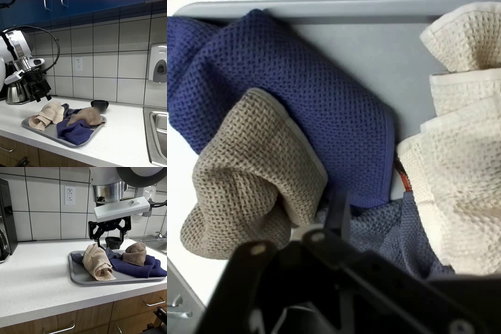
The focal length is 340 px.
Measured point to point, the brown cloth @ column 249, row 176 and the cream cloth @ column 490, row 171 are 19.1 centimetres apart.
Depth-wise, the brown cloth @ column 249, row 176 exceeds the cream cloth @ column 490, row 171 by 8.7 centimetres.
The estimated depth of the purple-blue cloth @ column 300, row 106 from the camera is 28.2 centimetres.
